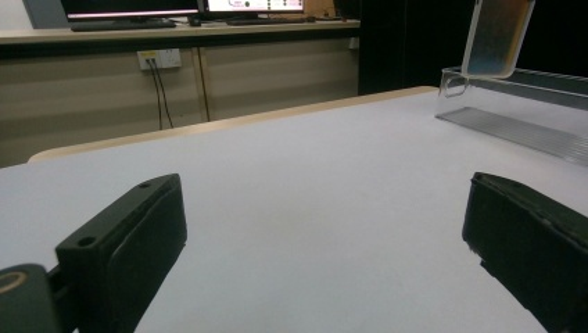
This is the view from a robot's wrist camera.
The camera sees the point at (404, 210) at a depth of 10.4 inches.
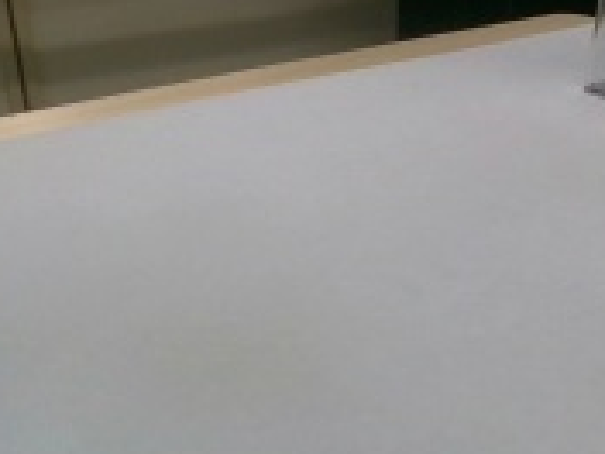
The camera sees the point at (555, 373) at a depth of 9.6 inches.
